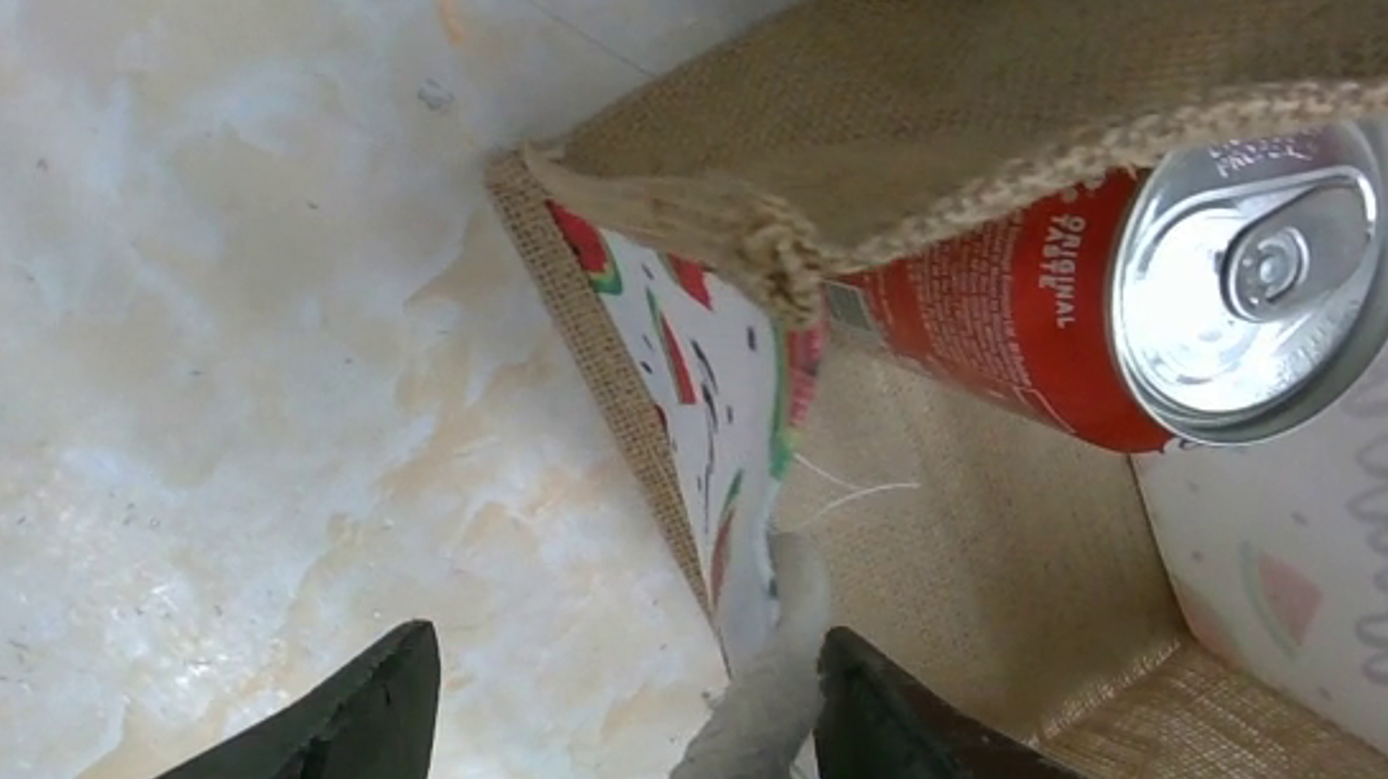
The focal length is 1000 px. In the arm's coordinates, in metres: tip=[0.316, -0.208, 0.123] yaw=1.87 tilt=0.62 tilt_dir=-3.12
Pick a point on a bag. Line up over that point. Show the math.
Bag: at (913, 92)
Going straight down, the gripper lands at: (625, 653)
Offset right in the picture ≈ 0.063 m
Offset up in the picture ≈ 0.085 m
Picture right, in the arm's axes = (cos(yaw), sin(yaw)) = (cos(1.87), sin(1.87)) = (-0.295, 0.956)
Picture up, in the arm's axes = (-sin(yaw), cos(yaw)) = (-0.956, -0.295)
Move = offset right × picture right + offset up × picture up = 0.063 × (-0.295, 0.956) + 0.085 × (-0.956, -0.295) = (-0.100, 0.035) m
New position = tip + move = (0.316, -0.208) + (-0.100, 0.035) = (0.216, -0.173) m
Distance to move = √((-0.100)² + 0.035²) = 0.106 m
Lined up before moving (within 0.02 m)? 0.106 ≥ 0.02, so no
